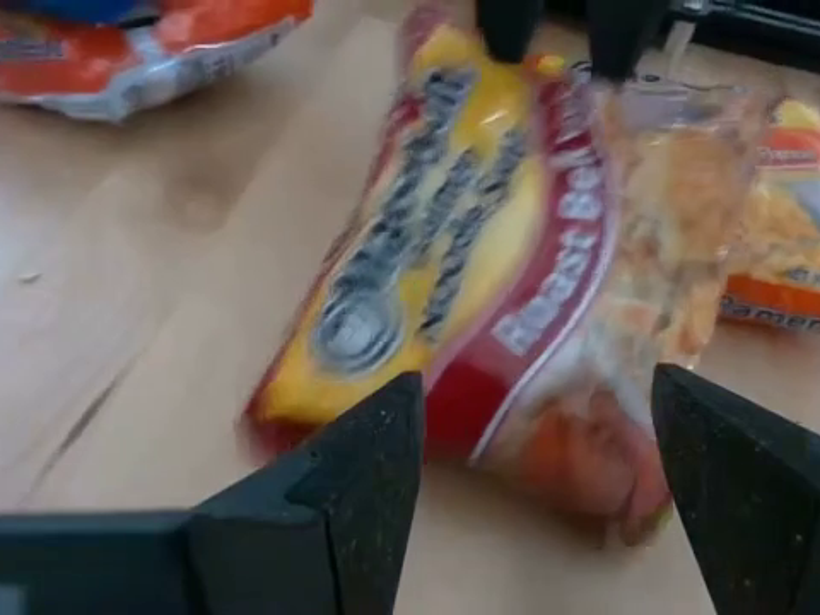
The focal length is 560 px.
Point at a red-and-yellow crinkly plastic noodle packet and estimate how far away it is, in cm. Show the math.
Position in the image: (521, 279)
Edge pixels: (350, 223), (712, 325)
Apparent size = √((712 − 350)² + (325 − 223)²) = 376 px
Real size ≈ 9.6 cm
Depth = focal length × real size ÷ apparent size = 560 × 9.6 ÷ 376 = 14.3 cm
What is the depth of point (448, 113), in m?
0.155
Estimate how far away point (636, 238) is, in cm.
13.7
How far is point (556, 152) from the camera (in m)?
0.147
